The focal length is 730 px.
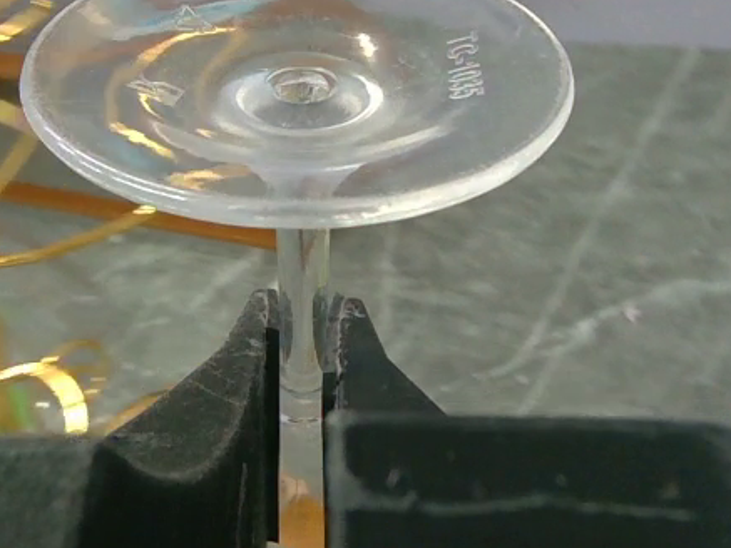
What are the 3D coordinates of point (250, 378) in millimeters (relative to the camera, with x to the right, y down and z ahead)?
(-16, 14, 98)

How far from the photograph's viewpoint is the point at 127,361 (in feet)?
1.90

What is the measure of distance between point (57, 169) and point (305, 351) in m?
0.67

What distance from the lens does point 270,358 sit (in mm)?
107

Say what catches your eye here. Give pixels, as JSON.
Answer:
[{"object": "wine glass", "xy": [296, 89]}]

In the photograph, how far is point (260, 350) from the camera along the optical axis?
0.358 ft

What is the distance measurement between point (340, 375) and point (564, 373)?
417 millimetres

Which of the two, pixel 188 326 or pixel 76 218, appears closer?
pixel 188 326

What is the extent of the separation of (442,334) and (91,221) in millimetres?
352

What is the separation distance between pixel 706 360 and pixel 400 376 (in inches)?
16.94

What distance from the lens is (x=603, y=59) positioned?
615 millimetres

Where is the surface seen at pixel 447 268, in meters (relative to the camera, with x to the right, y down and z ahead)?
(0.061, -0.005, 0.550)

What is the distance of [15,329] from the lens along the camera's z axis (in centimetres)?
62.2

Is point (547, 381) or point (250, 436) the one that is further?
point (547, 381)

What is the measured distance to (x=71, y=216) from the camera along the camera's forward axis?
0.67m

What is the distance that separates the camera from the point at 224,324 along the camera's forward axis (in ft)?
1.88

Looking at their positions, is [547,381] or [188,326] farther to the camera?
[188,326]

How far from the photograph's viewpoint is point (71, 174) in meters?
0.70
